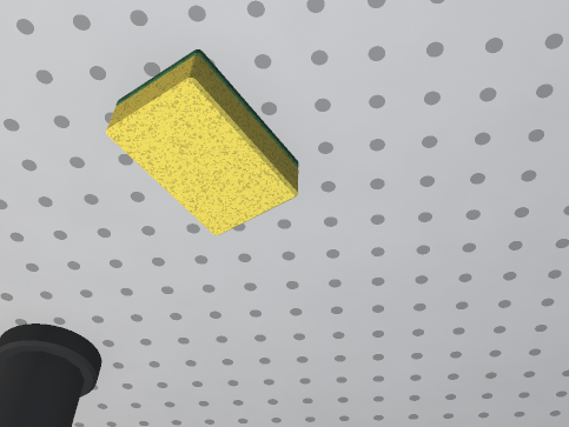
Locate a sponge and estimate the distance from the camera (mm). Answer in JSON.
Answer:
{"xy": [205, 145], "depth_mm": 390}

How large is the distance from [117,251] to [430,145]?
0.240 meters

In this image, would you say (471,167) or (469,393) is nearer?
(471,167)

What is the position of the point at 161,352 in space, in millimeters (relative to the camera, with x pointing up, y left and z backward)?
(-120, 106, -588)

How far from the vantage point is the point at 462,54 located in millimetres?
382

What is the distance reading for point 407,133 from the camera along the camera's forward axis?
42.1 centimetres

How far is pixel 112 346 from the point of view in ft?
1.916

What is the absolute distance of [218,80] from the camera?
0.386 m

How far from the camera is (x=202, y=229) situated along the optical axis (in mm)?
484

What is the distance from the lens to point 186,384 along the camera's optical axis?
2.035 feet

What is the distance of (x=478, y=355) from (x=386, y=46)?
1.025 ft

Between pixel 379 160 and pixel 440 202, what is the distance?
0.187ft

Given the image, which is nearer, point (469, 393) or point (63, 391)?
point (63, 391)

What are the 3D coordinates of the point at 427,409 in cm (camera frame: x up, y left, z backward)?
(-18.5, -13.4, -63.9)

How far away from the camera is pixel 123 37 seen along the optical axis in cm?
38.1

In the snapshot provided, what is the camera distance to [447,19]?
368 mm

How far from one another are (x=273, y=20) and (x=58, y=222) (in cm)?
22.4
